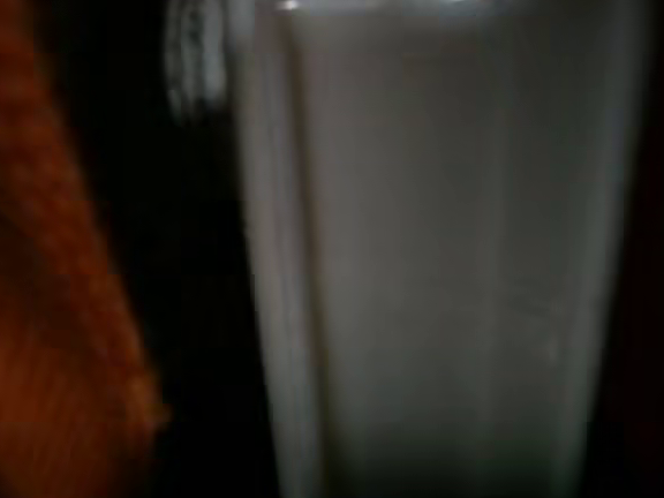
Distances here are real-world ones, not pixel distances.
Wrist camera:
What is the Euclidean distance between the point at [114, 395] and the point at [59, 354]?
1.2 cm
depth from camera for the point at [103, 225]
A. 12.7 cm
B. 8.0 cm
B
At what distance from the camera does the point at [87, 202] appear?
A. 11.4 cm
B. 16.6 cm
C. 7.8 cm
C
The point at [39, 23] is how far from the camera?
A. 7.1 cm
B. 13.2 cm
A
Where along the depth axis is the point at [83, 300], counting from the camera?
A. 3.7 cm
B. 8.0 cm
B
